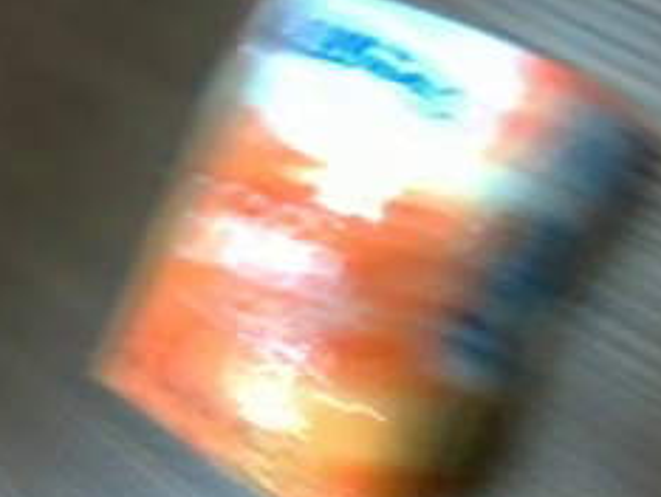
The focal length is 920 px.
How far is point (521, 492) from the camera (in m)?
0.14
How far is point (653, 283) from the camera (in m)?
0.14
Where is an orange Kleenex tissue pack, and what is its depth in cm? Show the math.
Pixel: (408, 168)
Edge pixels: (235, 470), (476, 29)
Size in pixels = sqrt((476 - 235)**2 + (470 - 29)**2) = 503 px
True size ~ 6.9 cm
Depth = focal length * true size / size in pixels = 920 * 6.9 / 503 = 12.6 cm
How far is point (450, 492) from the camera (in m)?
0.15
